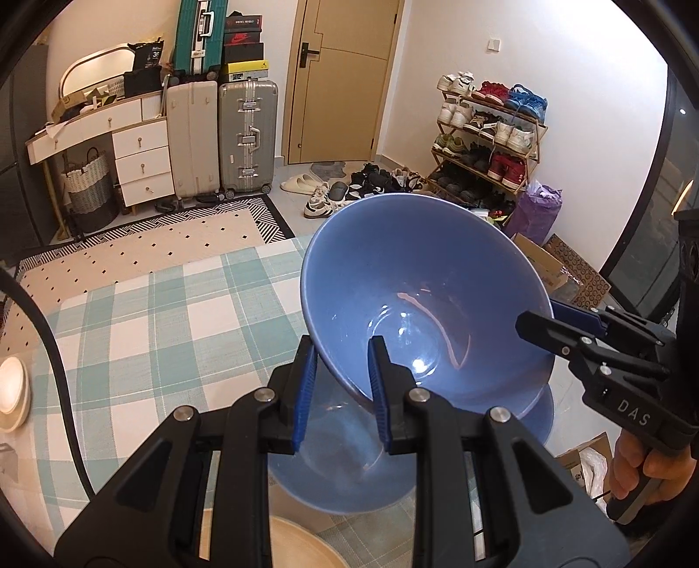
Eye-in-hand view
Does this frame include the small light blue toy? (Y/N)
N.
quick q: the big blue bowl at pixel <428, 306> under 0.1 m from the cam? (Y/N)
N.
Where in the image do you see the checked tabletop, and how far from the camera (in meters)?
<153, 328>, 0.436 m
Pick the nearer of the point at <378, 137> and the point at <384, 235>.
The point at <384, 235>.
Quick one: depth of the point at <468, 373>?
~0.195 m.
